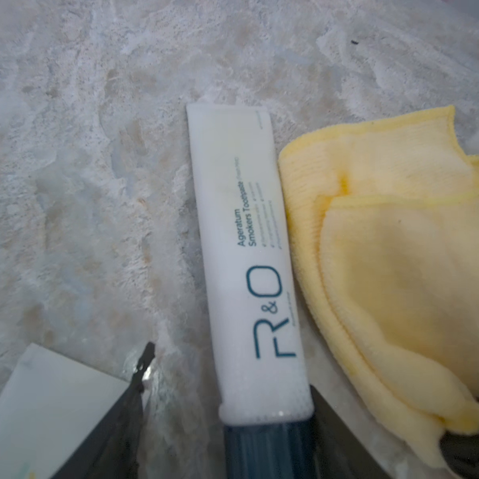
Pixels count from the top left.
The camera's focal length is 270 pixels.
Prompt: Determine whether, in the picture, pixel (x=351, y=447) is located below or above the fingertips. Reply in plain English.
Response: Pixel (x=351, y=447) appears below the fingertips in the picture.

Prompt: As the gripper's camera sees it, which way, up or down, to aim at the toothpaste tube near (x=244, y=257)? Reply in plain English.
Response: To be aimed dead at the toothpaste tube, I should move in my camera view up.

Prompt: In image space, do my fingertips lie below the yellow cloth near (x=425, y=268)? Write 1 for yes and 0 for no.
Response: 1.

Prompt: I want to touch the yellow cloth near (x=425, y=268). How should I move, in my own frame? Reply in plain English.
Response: To touch the yellow cloth, the robot must shift its gripper 9 centimeters right, 2 centimeters up and 4 centimeters forward.

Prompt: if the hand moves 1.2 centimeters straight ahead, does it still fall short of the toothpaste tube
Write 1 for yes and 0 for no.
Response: 1

